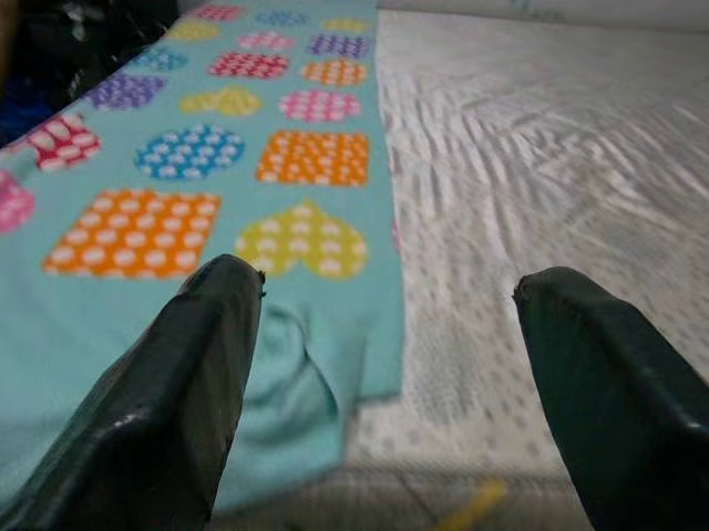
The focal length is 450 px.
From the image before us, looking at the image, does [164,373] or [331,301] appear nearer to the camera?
[164,373]

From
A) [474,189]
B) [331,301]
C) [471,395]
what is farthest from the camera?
[474,189]

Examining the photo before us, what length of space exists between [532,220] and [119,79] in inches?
27.54

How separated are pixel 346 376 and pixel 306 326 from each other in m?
0.045

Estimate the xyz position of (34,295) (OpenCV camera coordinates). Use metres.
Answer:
(-0.275, 0.031, 0.381)

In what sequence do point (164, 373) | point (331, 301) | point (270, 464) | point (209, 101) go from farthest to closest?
point (209, 101)
point (331, 301)
point (270, 464)
point (164, 373)

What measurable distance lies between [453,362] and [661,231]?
0.334m

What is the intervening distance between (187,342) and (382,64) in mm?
950

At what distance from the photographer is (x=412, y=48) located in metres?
1.021

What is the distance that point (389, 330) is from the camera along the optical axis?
375 mm

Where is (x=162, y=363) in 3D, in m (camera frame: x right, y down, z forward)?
(-0.027, 0.014, 0.061)

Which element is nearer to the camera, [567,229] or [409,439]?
[409,439]

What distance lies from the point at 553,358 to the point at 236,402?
0.061m

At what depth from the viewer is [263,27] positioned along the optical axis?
1039 millimetres

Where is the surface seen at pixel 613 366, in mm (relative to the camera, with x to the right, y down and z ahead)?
(37, 16, 66)

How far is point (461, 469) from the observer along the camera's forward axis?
0.293m

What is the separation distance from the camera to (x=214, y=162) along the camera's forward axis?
569mm

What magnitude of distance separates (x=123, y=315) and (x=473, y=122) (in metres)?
0.585

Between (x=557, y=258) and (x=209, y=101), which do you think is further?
(x=209, y=101)

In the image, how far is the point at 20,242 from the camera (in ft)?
1.413

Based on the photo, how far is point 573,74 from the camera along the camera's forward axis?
0.942 m

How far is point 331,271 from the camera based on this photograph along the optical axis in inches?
16.75

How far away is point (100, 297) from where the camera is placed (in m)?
0.384
